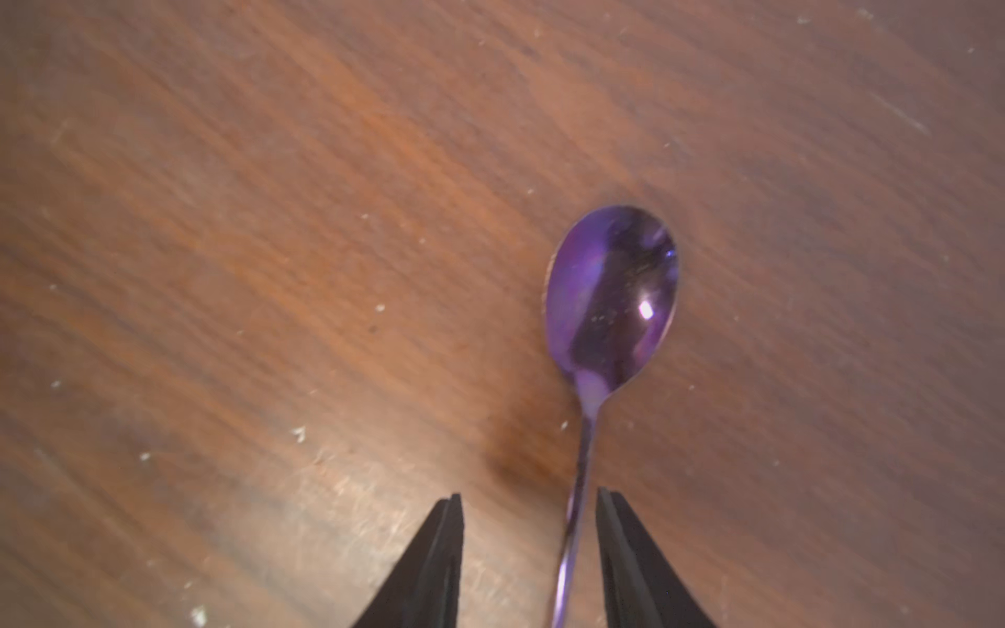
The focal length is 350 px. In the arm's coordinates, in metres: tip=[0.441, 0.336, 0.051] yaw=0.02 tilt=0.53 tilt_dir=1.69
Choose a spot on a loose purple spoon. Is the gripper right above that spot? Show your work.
Loose purple spoon: pixel (611, 293)
Spot straight below the gripper: (514, 483)
Error right in the image: about 0.030 m
Error up in the image: about 0.056 m
Image right, in the arm's axes = (cos(yaw), sin(yaw)) = (cos(0.02), sin(0.02)) = (1.000, 0.020)
Image up, in the arm's axes = (-sin(yaw), cos(yaw)) = (-0.020, 1.000)
Move = error right * image right + error up * image up = 0.030 * (1.000, 0.020) + 0.056 * (-0.020, 1.000) = (0.029, 0.057) m
Goal = tip + move = (0.441, 0.336) + (0.029, 0.057) = (0.470, 0.393) m
Distance to move = sqrt(0.029^2 + 0.057^2) = 0.064 m
Lined up (within 0.02 m)? 0.064 >= 0.02, so no
